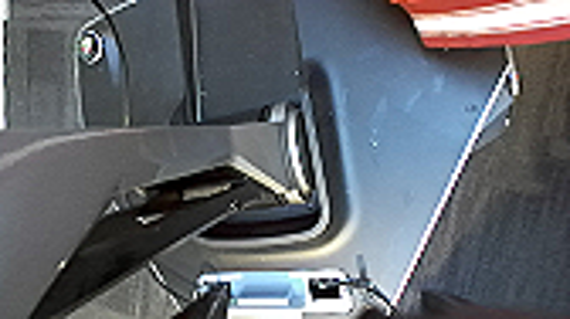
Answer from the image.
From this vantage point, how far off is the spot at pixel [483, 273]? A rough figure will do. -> 571 mm
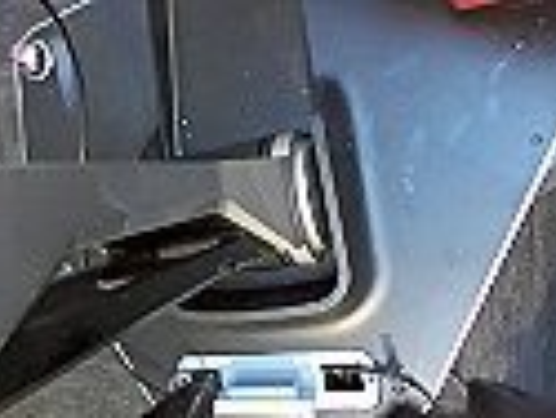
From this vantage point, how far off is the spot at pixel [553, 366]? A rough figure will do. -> 569 mm
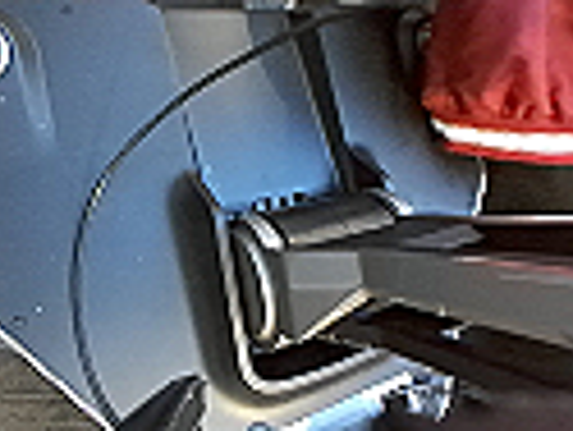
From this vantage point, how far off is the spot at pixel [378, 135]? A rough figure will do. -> 493 mm
